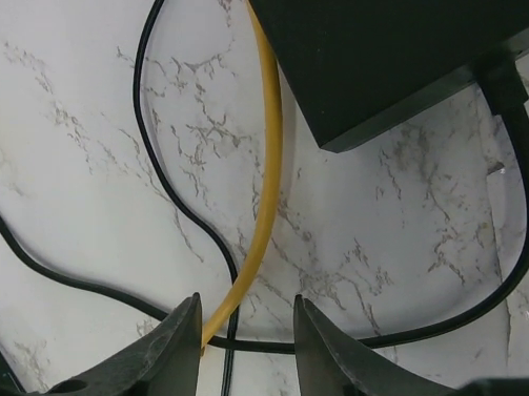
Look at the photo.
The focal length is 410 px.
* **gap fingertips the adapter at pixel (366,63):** 0.088 m.
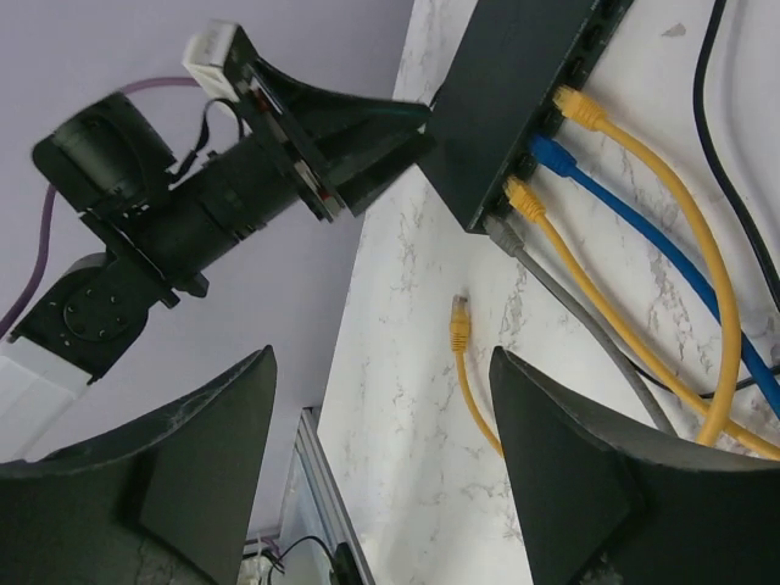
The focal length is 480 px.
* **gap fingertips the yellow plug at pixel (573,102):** 0.189 m.
